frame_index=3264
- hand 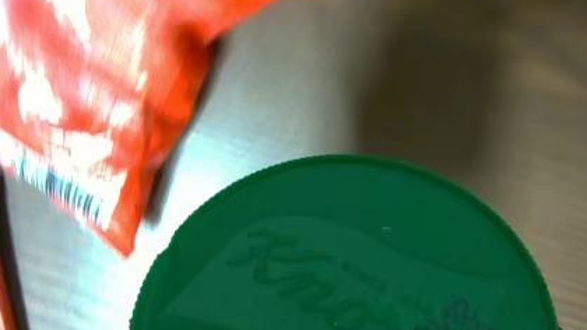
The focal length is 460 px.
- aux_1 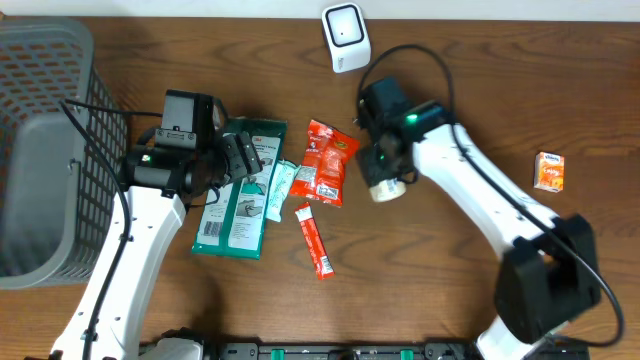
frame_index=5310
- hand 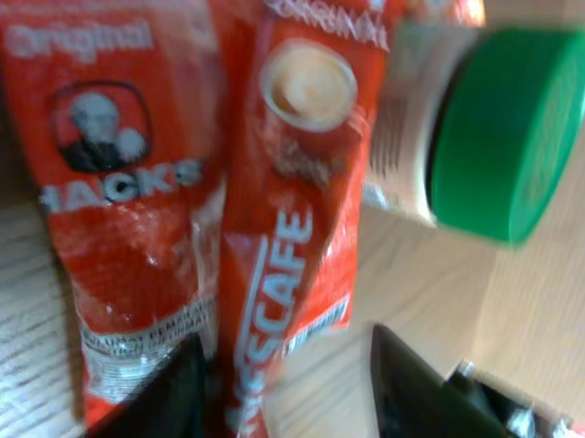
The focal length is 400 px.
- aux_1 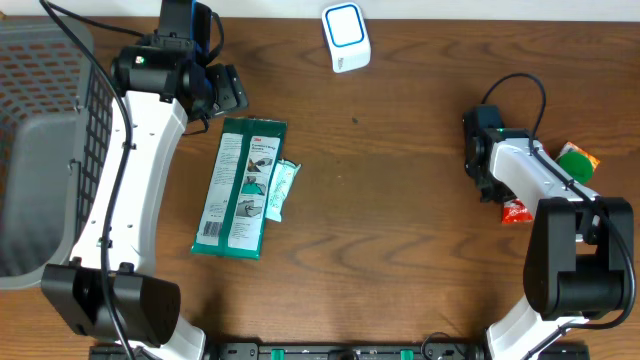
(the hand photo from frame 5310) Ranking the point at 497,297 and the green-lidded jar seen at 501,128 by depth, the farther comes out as the point at 497,297.
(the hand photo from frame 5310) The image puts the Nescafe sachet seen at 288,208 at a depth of 3 inches.
